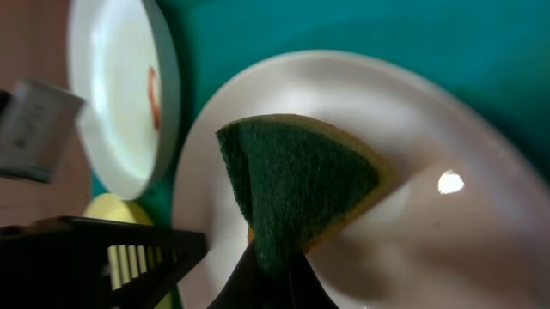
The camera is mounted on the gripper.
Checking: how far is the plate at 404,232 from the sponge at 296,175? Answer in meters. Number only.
0.053
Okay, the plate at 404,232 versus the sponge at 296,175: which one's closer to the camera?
sponge
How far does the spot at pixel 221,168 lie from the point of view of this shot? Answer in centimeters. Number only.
17.2
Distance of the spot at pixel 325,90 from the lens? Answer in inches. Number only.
4.8
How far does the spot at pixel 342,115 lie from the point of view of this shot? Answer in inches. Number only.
4.6
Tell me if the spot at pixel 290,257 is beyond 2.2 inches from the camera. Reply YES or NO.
YES
